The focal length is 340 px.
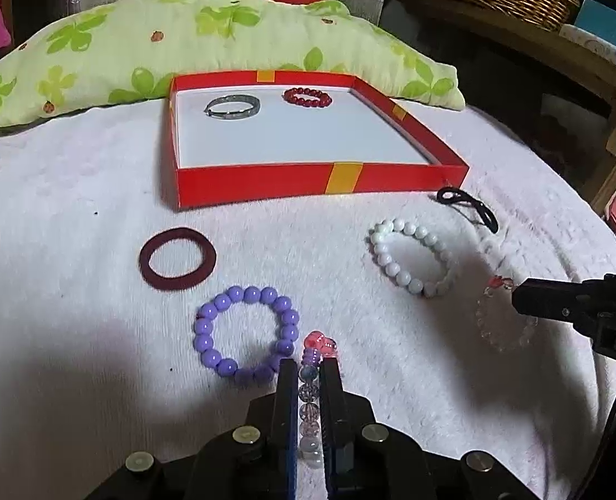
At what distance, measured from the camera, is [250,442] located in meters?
0.067

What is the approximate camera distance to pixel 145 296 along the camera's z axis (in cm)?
17.8

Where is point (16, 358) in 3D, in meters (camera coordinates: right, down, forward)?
(-0.162, 0.056, 0.131)

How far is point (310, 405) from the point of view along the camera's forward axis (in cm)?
11.4

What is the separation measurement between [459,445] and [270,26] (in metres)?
0.527

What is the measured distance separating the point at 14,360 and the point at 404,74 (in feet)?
1.990

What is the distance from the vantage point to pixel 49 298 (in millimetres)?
163

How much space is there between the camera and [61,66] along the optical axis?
318 millimetres

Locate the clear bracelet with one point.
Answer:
[506, 338]

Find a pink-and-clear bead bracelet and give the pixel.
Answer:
[320, 344]

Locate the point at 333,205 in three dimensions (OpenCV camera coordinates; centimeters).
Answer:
(1.9, -3.4, 26.2)

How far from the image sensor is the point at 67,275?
17.7cm

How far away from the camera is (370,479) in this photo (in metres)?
0.061

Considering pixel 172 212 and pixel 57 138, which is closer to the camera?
pixel 172 212

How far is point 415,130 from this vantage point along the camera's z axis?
1.214 feet

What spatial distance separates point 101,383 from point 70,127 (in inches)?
13.70

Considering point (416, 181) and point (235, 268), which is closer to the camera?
point (235, 268)

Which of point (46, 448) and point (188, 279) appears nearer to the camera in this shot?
point (46, 448)

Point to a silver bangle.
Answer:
[232,106]

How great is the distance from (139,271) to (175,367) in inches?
2.73

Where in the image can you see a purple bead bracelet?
(206, 338)

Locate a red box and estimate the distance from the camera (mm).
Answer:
(303, 179), 252 mm

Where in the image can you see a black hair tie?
(470, 204)
